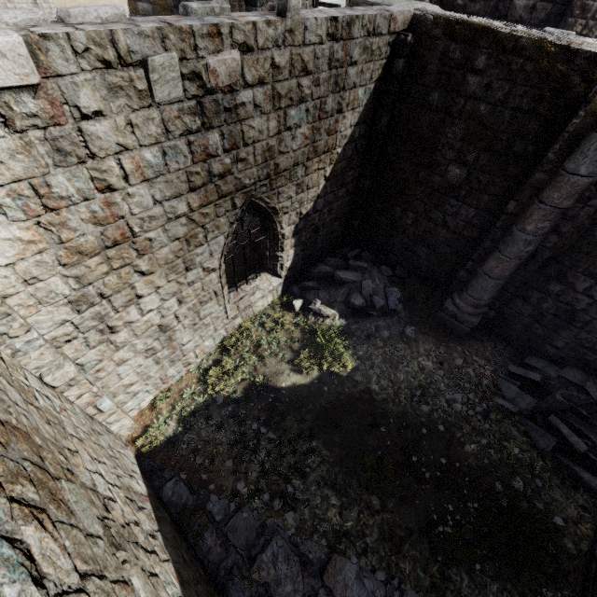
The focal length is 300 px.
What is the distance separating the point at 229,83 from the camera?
4289 mm

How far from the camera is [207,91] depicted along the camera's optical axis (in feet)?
13.6

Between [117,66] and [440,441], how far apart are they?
8.91m

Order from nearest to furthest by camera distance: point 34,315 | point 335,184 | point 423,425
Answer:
1. point 34,315
2. point 423,425
3. point 335,184

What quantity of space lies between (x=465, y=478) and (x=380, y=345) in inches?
140

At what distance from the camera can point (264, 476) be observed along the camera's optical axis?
6.42 m

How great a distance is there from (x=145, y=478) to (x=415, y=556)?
18.2 feet

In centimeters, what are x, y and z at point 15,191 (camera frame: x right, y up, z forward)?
(-308, 116, 324)

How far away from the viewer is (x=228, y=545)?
18.7ft

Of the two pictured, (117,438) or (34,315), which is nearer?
(34,315)

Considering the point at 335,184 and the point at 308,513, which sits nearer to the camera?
the point at 308,513

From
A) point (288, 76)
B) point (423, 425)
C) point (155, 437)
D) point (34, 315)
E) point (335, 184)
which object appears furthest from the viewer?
point (335, 184)

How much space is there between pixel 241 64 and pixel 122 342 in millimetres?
5048

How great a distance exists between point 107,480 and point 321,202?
24.0ft

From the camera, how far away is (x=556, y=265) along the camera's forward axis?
6.99 metres

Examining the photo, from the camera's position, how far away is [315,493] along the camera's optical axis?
6.35 m

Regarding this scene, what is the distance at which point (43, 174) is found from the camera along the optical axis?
334cm

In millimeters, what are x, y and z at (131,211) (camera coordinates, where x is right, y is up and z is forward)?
(-2388, 1251, 4281)

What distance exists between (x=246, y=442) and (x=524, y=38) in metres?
9.69

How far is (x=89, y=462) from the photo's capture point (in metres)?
3.85

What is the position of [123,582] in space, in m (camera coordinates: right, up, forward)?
(-1.38, -2.24, 2.36)

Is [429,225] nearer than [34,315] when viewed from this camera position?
No

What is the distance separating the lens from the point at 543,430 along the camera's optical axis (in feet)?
23.6
